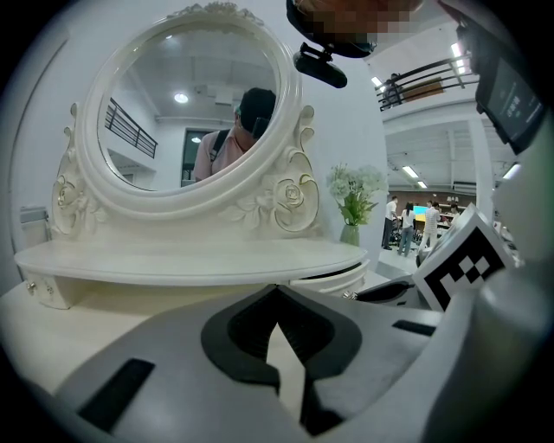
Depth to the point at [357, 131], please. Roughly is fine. about 0.40 meters
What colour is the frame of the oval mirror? White or cream
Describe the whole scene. A gripper is in front of a pale dressing table with an ornate mirror, and a person wearing a dark cap is reflected in the glass. A vase of pale flowers stands beside the table. In the background, several people are standing in a bright indoor space.
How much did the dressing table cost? The photo doesn't show the dressing table's price, so I can't tell.
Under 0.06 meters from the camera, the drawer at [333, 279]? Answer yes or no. no
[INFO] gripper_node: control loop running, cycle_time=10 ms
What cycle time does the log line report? 10 ms
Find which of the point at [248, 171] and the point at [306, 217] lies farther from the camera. the point at [306, 217]
